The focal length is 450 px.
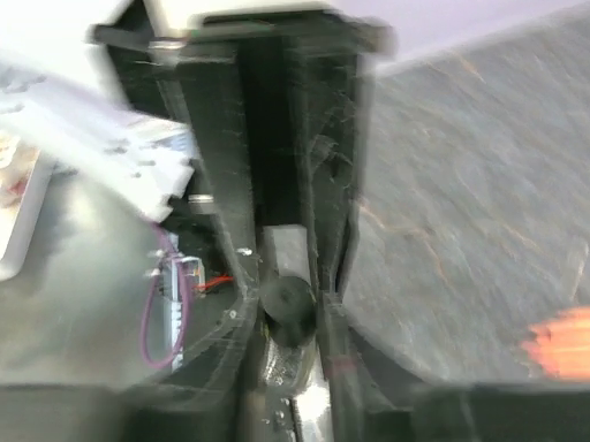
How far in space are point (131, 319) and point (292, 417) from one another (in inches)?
9.44

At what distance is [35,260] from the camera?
2.142ft

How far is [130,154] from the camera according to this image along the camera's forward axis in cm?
42.4

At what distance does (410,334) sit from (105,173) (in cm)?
33.7

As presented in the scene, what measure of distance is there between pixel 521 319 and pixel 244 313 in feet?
1.32

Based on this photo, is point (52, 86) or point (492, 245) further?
point (492, 245)

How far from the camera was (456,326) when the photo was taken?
45.0 centimetres

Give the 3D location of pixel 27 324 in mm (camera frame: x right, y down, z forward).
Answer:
(-356, 137, 592)

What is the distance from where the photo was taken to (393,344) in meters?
0.46

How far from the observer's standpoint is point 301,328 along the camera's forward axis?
0.14 meters

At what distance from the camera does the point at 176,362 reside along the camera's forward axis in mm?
505

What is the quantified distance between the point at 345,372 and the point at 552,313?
16.73 inches

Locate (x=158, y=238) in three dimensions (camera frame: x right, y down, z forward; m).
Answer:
(-0.186, 0.025, 0.614)

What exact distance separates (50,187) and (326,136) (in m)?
0.71

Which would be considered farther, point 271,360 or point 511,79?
point 511,79

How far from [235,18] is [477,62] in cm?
58.1

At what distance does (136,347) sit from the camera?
53.0cm

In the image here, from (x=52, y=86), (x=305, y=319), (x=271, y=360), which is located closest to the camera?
(x=305, y=319)

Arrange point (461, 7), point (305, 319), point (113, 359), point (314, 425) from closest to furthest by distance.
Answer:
point (305, 319)
point (314, 425)
point (113, 359)
point (461, 7)

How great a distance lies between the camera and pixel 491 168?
54.1 cm

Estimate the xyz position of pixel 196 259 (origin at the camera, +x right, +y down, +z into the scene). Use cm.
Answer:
(-12.3, 4.9, 56.2)

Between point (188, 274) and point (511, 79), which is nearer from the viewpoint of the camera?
point (188, 274)

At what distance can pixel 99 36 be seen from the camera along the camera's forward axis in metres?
0.26
